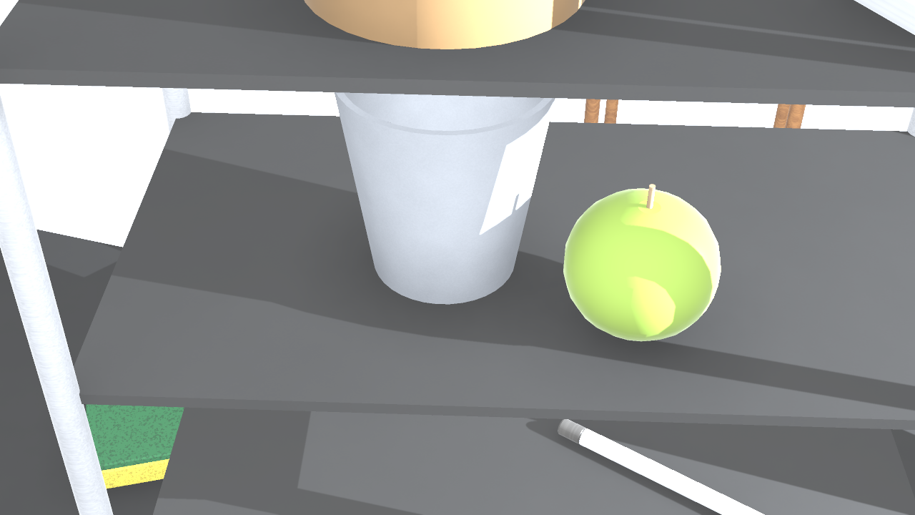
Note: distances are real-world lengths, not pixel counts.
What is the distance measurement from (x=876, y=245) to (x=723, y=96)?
21.1cm

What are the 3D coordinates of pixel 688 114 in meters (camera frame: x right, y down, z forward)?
(0.554, -0.345, 2.810)

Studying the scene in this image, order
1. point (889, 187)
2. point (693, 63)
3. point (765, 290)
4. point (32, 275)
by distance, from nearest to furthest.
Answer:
1. point (693, 63)
2. point (32, 275)
3. point (765, 290)
4. point (889, 187)

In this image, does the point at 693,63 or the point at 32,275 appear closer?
the point at 693,63

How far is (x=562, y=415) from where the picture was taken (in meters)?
0.460

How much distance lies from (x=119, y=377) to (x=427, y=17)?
0.200 meters

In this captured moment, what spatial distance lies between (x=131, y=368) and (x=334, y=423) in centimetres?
19.3

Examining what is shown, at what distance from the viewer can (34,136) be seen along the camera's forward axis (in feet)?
8.862

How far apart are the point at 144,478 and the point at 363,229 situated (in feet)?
1.150

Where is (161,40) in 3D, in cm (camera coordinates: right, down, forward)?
(-9.8, -7.2, 38.5)

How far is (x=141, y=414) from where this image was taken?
823mm

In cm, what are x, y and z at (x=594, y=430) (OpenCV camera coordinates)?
(7.6, 9.5, 64.6)

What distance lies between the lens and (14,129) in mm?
2721

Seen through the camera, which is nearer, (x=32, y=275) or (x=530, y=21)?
(x=530, y=21)

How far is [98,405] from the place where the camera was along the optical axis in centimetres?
82.9

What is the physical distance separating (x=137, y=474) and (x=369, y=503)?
261 millimetres

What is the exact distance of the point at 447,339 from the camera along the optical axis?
488mm

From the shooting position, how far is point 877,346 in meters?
0.488

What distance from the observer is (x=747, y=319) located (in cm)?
50.0

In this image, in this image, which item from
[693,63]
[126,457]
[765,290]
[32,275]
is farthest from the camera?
[126,457]

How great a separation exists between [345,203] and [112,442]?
13.31 inches

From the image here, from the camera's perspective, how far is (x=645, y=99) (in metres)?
0.369
